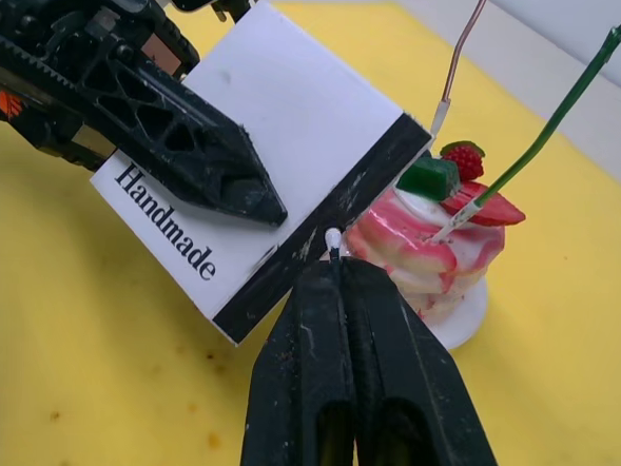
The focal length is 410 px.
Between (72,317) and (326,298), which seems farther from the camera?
(72,317)

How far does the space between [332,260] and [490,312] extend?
0.19m

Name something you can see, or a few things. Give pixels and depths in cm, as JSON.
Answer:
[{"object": "pink-and-white cake", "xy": [430, 247], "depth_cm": 18.9}]

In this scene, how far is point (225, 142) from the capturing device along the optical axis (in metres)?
0.12

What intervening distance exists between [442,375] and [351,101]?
89mm

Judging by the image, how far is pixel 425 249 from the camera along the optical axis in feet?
0.62

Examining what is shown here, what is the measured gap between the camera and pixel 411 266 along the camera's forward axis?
193mm

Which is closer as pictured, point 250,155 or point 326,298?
point 326,298

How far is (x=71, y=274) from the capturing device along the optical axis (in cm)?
19.6

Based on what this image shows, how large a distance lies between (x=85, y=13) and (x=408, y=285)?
6.63 inches

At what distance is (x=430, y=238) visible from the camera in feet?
0.62

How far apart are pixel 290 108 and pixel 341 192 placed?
0.106 feet

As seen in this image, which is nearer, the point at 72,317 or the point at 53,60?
the point at 53,60

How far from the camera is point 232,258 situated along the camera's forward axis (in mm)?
125

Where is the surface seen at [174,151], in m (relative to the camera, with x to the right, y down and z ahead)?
(-0.040, -0.024, 0.121)

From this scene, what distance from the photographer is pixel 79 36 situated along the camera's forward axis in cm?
12.5

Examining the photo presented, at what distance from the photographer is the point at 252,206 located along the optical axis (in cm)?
12.1

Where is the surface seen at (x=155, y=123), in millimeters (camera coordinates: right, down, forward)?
(-47, -33, 123)
